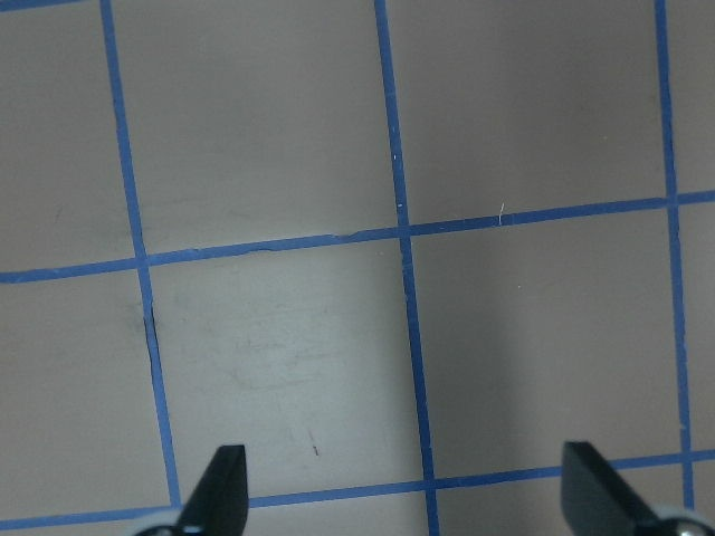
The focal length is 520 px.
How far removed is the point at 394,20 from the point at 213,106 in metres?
0.176

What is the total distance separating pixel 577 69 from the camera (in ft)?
1.486

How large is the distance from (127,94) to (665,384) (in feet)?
1.816

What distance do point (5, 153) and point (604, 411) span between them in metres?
0.596

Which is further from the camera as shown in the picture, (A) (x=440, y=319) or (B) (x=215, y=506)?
(A) (x=440, y=319)

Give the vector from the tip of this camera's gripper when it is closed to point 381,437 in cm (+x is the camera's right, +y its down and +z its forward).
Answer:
(0.6, 10.0, 32.1)

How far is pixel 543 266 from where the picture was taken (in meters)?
0.467

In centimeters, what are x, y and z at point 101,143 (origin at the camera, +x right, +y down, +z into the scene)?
(-23.5, -11.1, 46.3)

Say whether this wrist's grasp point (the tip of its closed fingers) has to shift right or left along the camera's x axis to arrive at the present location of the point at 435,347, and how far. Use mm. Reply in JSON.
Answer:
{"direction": "right", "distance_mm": 55}

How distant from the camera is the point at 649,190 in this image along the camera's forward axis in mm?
460

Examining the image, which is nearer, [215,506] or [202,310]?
[215,506]

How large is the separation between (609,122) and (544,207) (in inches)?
3.66

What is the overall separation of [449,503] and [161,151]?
0.419 m

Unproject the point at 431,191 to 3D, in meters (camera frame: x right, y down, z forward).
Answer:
(0.062, -0.068, 0.463)

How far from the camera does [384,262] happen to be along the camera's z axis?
1.537 ft

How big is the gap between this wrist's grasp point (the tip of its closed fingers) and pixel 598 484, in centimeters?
5.9

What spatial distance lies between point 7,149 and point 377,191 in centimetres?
33.6

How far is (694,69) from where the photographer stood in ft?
1.482

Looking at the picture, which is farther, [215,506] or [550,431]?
[550,431]

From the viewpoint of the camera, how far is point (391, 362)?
0.476 meters

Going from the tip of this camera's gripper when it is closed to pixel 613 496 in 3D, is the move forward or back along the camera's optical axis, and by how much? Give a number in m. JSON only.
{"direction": "back", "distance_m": 0.045}

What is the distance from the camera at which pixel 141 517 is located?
0.491 m

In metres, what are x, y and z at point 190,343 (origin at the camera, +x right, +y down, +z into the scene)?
(-0.159, 0.071, 0.477)

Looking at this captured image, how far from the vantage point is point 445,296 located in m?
0.470

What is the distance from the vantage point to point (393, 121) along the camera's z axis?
45.9 cm
